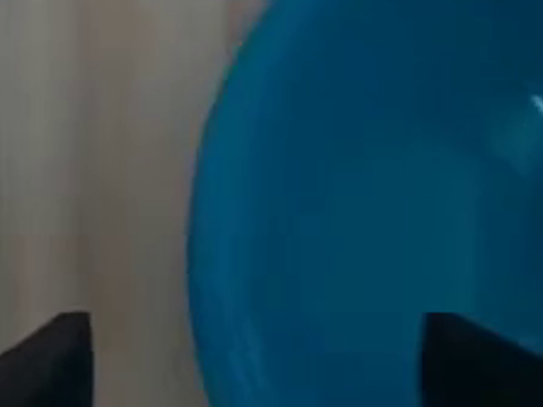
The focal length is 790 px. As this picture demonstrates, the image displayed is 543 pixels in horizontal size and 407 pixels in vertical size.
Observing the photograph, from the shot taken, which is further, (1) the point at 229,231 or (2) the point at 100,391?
(2) the point at 100,391

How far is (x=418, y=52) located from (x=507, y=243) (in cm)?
5.3

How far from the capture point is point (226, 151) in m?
0.13

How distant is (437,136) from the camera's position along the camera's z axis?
19.5cm

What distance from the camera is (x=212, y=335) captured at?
0.13 m

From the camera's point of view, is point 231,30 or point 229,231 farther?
point 231,30

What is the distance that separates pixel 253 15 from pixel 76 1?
0.05m

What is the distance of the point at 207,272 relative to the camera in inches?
5.19

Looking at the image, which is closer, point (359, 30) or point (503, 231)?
point (359, 30)

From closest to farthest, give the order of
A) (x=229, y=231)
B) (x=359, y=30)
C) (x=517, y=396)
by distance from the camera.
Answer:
(x=517, y=396) < (x=229, y=231) < (x=359, y=30)

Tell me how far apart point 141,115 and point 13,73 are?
0.03 meters

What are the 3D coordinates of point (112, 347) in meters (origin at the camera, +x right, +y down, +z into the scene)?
(-0.039, 0.035, 0.190)

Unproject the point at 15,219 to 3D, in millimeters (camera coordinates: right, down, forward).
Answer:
(-62, 4, 185)

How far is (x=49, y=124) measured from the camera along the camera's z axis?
189 mm

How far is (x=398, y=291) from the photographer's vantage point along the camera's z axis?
192 mm

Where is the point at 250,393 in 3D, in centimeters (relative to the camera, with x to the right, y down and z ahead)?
(-0.4, 3.2, 13.4)

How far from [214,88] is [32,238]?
6.0 cm

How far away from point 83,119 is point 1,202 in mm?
29

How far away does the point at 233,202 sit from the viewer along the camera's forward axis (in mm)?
133

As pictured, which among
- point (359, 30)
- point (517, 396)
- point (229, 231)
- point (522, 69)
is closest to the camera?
point (517, 396)

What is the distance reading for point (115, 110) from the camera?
194 mm

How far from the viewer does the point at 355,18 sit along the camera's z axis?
0.519 ft
